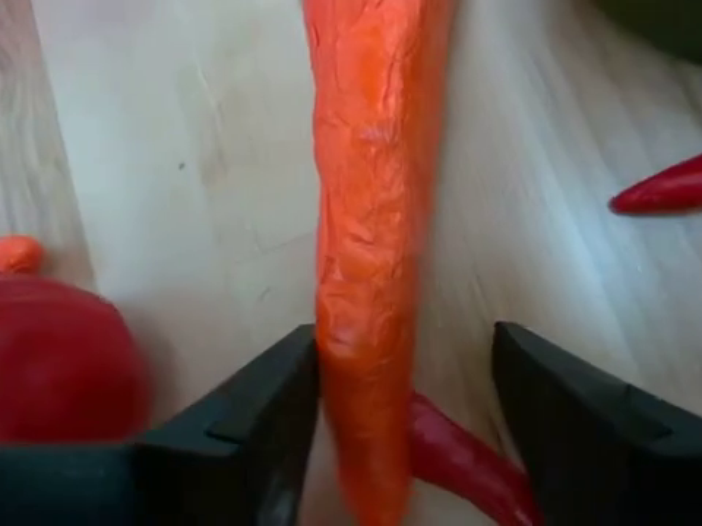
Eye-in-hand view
Q: In this photo, does the spot at pixel 487,463 lie less than 140 mm from the point the shot was taken from? (Y/N)
A: Y
Q: Say the depth of the spot at pixel 364,273. [millimeters]
A: around 91 mm
Q: Is the spot at pixel 521,27 farther from the camera than the spot at pixel 221,254, or is it the other way around?
A: the spot at pixel 221,254
Q: Which of these two is further from the camera: the spot at pixel 300,328, the spot at pixel 54,256?
A: the spot at pixel 54,256
